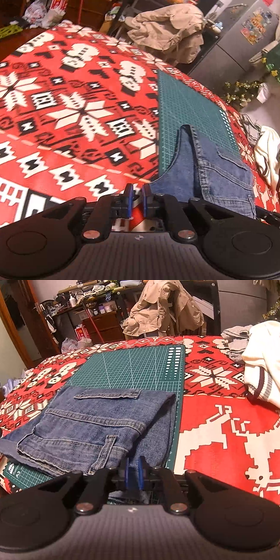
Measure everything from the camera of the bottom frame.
How far from the camera would you say the point at [2, 404] is?
Answer: 43.8 cm
What's the distance from my viewpoint to the grey garment at [235, 342]?
Answer: 30.9 cm
Where along the depth axis is the point at [132, 298], counting from the camera?
Answer: 143.9 cm
